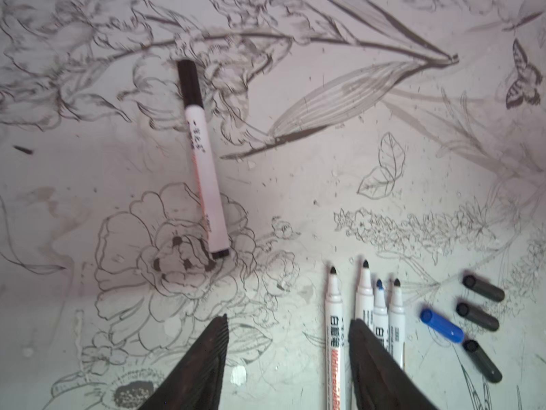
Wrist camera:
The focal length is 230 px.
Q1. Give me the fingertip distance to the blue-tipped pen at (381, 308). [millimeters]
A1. The fingertips are 121 mm from the blue-tipped pen at (381, 308).

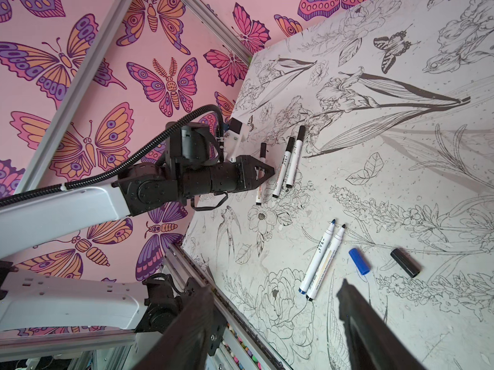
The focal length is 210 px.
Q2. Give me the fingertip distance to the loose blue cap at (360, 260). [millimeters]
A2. The fingertips are 249 mm from the loose blue cap at (360, 260).

